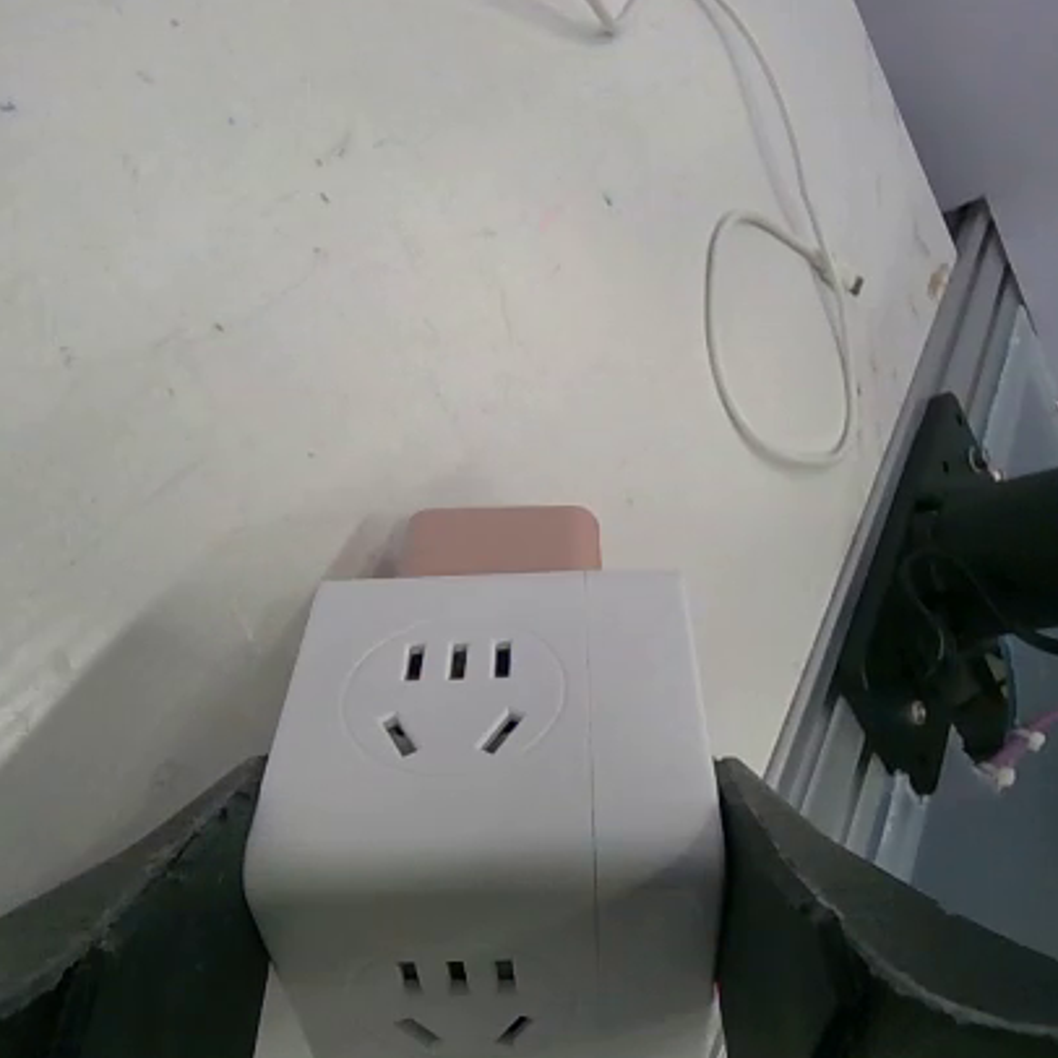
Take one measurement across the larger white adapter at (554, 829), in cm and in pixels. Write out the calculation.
Physical span ≈ 5.6 cm
Edges: (252, 838), (718, 825)
Apparent span = √((718 - 252)² + (838 - 825)²) = 466 px
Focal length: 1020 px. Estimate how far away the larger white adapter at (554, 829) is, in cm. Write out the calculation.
Distance from the camera = focal length · physical span / apparent span = 1020 · 5.6 / 466 = 12.3 cm
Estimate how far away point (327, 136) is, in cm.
22.6
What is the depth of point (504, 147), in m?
0.274
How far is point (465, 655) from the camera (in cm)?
14.8
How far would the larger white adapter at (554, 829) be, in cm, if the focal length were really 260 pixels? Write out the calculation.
Distance from the camera = focal length · physical span / apparent span = 260 · 5.6 / 466 = 3.1 cm
